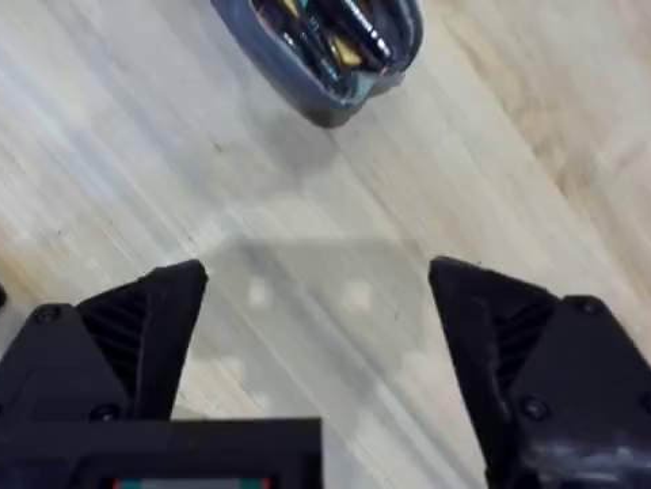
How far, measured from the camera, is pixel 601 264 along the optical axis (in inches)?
17.67

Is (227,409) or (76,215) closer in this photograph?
(76,215)

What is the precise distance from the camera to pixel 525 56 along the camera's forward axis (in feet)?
1.391

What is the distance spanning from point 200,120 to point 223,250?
0.344 feet

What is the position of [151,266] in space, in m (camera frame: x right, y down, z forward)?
(-0.138, 0.018, 0.391)

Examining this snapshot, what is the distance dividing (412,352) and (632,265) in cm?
21.6

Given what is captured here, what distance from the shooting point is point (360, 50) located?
368 millimetres

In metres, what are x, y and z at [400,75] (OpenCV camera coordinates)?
(0.061, -0.137, 0.401)

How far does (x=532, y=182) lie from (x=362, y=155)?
0.151 meters

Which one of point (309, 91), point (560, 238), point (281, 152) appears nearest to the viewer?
point (309, 91)

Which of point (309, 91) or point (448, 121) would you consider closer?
point (309, 91)

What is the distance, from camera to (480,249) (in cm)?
43.1

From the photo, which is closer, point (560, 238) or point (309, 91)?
point (309, 91)

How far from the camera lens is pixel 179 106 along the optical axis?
385mm

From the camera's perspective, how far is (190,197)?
0.391 metres

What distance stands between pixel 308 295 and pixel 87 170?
0.200 m

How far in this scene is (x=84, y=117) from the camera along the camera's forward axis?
1.231ft

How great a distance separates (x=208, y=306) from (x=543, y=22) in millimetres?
370

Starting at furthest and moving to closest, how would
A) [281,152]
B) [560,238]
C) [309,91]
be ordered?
[560,238] > [281,152] > [309,91]

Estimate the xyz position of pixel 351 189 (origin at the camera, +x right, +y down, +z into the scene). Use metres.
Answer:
(0.022, -0.046, 0.410)

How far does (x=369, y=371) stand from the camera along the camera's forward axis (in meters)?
0.425

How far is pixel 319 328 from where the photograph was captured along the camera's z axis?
0.415m

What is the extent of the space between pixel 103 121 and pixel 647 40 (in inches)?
18.36
